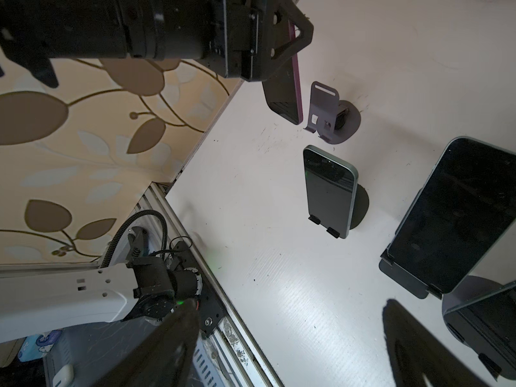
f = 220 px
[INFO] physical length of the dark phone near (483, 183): 14.5 cm
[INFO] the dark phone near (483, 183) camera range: 18.8 cm
